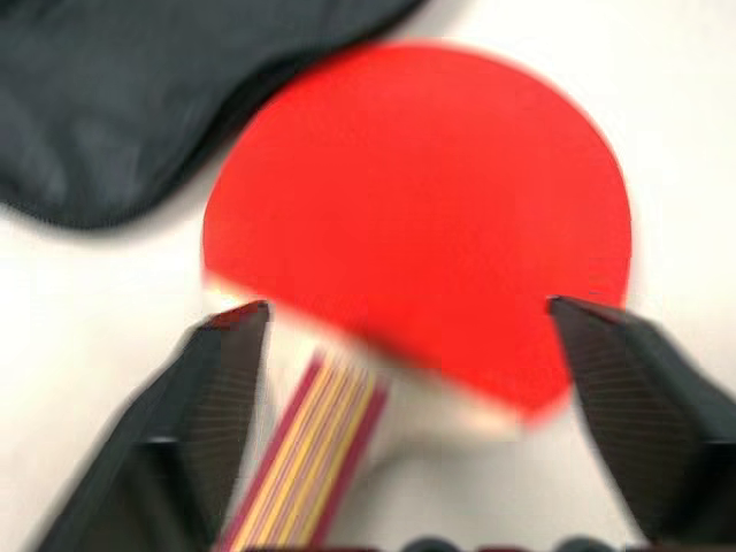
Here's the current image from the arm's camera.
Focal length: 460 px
The spot at pixel x=169, y=148 lies at roughly 7.0 inches from the camera.
When the spot at pixel x=274, y=25 and the spot at pixel x=191, y=212 are compared by camera distance, the farther is the spot at pixel x=274, y=25.
The distance from the camera to the spot at pixel x=201, y=116 is 7.3 inches.
Comparing the spot at pixel x=403, y=29 and the spot at pixel x=215, y=381, the smaller distance from the camera belongs to the spot at pixel x=215, y=381.
The spot at pixel x=595, y=309 has a depth from the camera of 3.4 inches.
Measured point to point, the spot at pixel x=274, y=25 and the spot at pixel x=403, y=29 are 2.5 inches apart.
